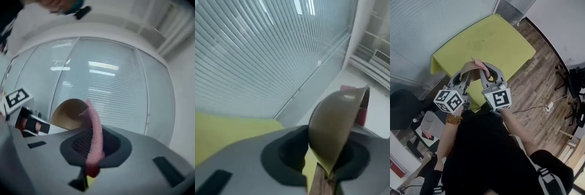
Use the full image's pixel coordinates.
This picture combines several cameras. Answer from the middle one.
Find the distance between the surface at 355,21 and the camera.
57.8 cm
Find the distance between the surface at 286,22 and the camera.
31.9 cm
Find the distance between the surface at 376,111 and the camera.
129.4 cm
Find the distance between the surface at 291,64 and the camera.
56.9 cm
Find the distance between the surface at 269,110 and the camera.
76.8 cm
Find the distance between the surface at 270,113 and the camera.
79.3 cm
